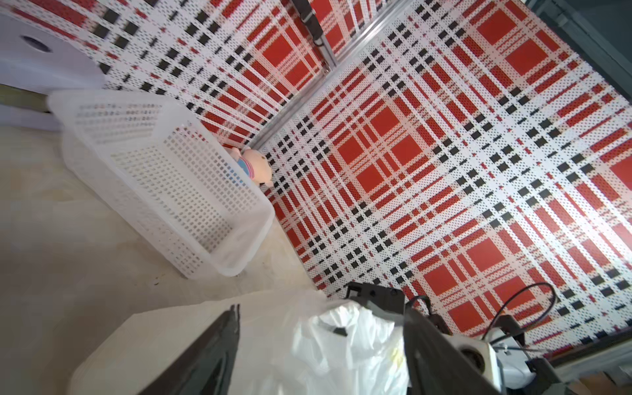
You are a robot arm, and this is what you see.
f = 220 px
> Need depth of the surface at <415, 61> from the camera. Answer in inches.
The range from the camera to the surface at <415, 61> is 27.5 in.
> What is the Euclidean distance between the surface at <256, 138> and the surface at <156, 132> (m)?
distance from the surface at <256, 138> to the surface at <156, 132> is roughly 0.396 m
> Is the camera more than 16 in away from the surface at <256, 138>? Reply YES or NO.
YES
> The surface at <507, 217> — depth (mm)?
The surface at <507, 217> lies at roughly 615 mm from the camera.
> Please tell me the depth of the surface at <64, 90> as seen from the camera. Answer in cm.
In this image, the depth of the surface at <64, 90> is roughly 31.1 cm.
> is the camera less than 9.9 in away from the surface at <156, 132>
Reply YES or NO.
NO
